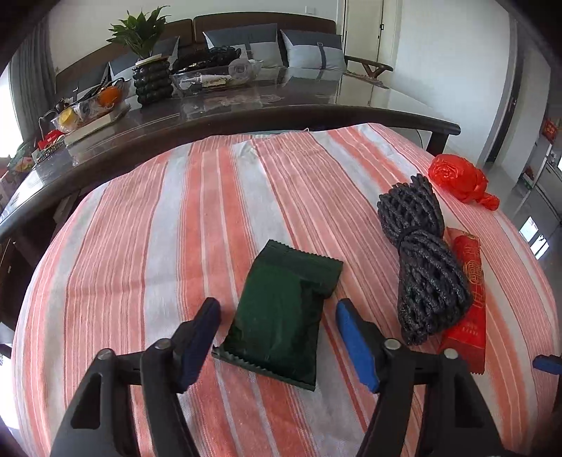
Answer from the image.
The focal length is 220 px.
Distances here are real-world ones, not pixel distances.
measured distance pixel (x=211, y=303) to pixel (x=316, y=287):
6 cm
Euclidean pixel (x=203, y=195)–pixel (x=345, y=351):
17 cm
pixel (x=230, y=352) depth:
9 cm
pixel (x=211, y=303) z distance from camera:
11 cm
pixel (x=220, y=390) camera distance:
9 cm
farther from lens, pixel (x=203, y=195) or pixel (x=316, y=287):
pixel (x=203, y=195)
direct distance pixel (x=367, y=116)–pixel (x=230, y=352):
41 cm
